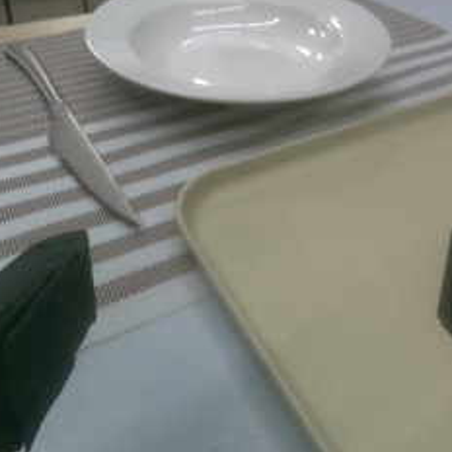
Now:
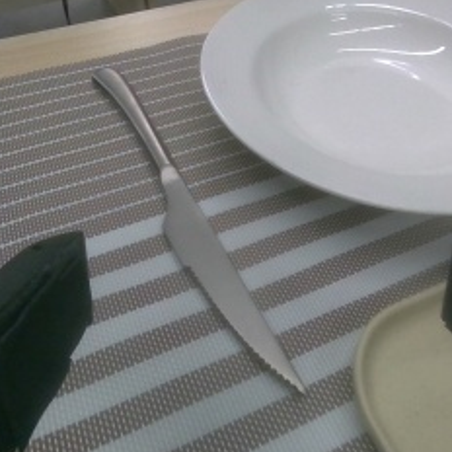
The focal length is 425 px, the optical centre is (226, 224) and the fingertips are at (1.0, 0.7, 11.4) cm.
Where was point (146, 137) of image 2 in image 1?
[43, 86]
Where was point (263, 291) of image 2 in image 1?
[124, 175]
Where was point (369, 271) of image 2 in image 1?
[211, 160]
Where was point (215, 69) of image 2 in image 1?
[98, 33]
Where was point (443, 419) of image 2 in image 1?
[249, 238]
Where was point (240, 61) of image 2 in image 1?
[121, 28]
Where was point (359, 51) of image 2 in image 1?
[217, 28]
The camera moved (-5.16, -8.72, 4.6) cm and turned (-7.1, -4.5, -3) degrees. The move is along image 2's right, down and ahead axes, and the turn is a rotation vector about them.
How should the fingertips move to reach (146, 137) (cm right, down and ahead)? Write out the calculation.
In image 1: (43, 86)
Lens distortion: small
With the camera's turn undone = (43, 86) rotated by (7.1, 4.5, 3) degrees = (82, 21)
Parallax in y = 21 - 137 = -116 px
Pixels from centre = 21 - 224 = -203 px
Depth = (focal length * move down - pixels from centre * move ahead) / parallax = (425 * (-8.72) - (-203) * 4.6) / (-116) = (-3706 - (-933.8)) / (-116) = -2772.2 / (-116) = 23.9 cm
Right of the camera = (x - centre x) * depth / focal length = (146 - 226) * 23.9 / 425 = -4.5 cm
Down from the camera = (y - centre y) * depth / focal length = (137 - 224) * 23.9 / 425 = -4.9 cm
From the fingertips = (right, down, depth) - fingertips = (-4.5, -4.9, 23.9) - (1.0, 0.7, 11.4) = (-5.5, -5.6, 12.5) cm
Between the fingers? no
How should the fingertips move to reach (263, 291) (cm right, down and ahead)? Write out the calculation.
In image 1: (124, 175)
Lens distortion: small
With the camera's turn undone = (124, 175) rotated by (7.1, 4.5, 3) degrees = (161, 117)
Parallax in y = 117 - 291 = -174 px
Pixels from centre = 117 - 224 = -107 px
Depth = (focal length * move down - pixels from centre * move ahead) / parallax = (425 * (-8.72) - (-107) * 4.6) / (-174) = (-3706 - (-492.2)) / (-174) = -3213.8 / (-174) = 18.5 cm
Right of the camera = (x - centre x) * depth / focal length = (263 - 226) * 18.5 / 425 = 1.6 cm
Down from the camera = (y - centre y) * depth / focal length = (291 - 224) * 18.5 / 425 = 2.9 cm
From the fingertips = (right, down, depth) - fingertips = (1.6, 2.9, 18.5) - (1.0, 0.7, 11.4) = (0.6, 2.2, 7.1) cm
Between the fingers? no
